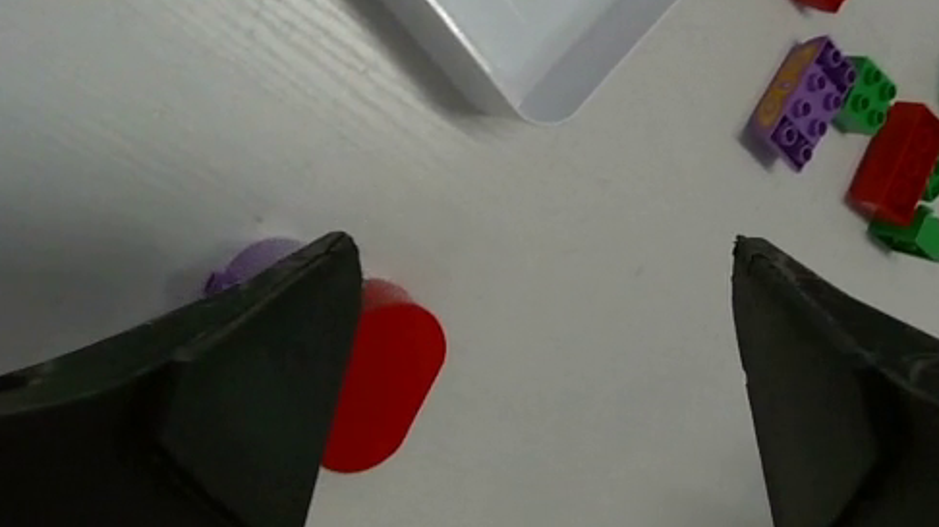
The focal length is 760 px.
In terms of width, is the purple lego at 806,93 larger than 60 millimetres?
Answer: no
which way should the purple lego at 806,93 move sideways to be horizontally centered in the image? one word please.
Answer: left
